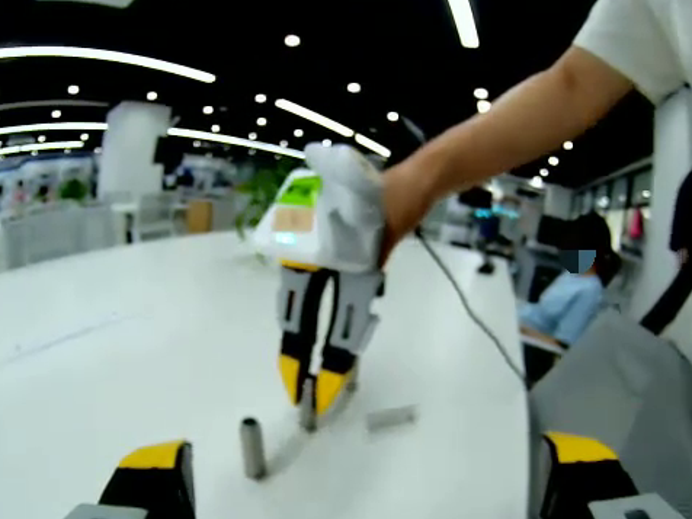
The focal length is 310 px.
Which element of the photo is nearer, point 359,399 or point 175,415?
point 175,415

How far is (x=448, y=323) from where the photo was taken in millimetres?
557

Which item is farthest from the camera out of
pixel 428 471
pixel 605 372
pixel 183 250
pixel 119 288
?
pixel 183 250

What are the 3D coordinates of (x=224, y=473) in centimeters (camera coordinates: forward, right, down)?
(18.2, -9.7, 15.9)

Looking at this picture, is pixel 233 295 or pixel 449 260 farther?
pixel 449 260

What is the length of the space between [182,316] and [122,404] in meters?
0.228

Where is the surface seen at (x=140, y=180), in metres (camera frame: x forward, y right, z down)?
(4.398, -3.553, -1.476)

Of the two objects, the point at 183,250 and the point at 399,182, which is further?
the point at 183,250

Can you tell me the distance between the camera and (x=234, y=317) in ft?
1.534

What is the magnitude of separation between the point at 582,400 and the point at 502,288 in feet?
2.408

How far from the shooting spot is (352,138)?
233.01 inches

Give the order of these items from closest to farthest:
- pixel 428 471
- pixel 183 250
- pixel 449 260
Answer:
pixel 428 471
pixel 183 250
pixel 449 260

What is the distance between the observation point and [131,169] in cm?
424.5

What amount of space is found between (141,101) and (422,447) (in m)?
6.242

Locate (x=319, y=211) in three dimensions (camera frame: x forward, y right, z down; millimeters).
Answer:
(168, -15, -26)

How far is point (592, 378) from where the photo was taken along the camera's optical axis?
0.789 feet

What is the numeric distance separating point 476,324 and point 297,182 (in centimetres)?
50.7

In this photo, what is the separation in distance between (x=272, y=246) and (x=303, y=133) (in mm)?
6400

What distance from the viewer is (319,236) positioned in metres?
0.166

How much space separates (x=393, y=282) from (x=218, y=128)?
614.9 cm

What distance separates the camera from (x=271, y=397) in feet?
0.945

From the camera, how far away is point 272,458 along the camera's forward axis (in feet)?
0.680

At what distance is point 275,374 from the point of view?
0.332m
